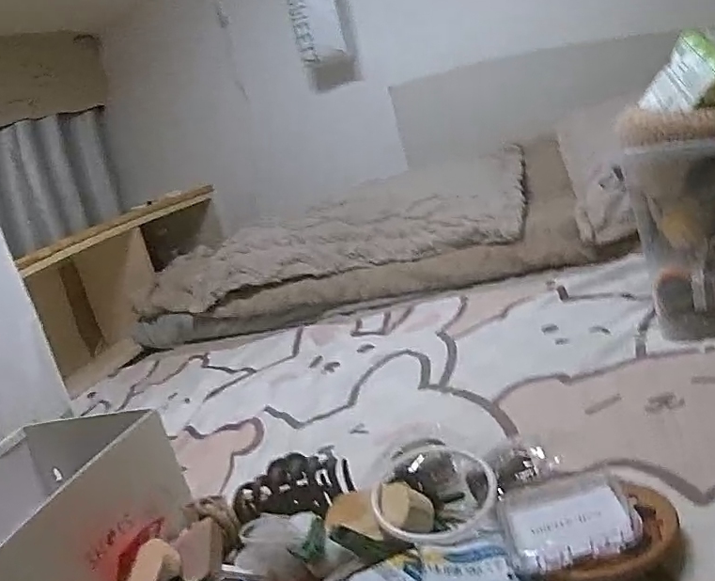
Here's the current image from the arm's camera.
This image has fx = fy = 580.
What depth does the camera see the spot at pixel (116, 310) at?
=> About 137.6 cm
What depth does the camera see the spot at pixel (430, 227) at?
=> About 103.0 cm
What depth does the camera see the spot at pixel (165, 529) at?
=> About 49.0 cm
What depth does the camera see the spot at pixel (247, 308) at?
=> About 110.5 cm
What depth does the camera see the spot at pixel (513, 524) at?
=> About 29.2 cm
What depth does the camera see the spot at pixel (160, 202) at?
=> About 140.3 cm
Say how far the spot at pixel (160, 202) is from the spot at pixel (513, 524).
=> About 130.8 cm
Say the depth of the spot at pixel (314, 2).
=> About 127.1 cm
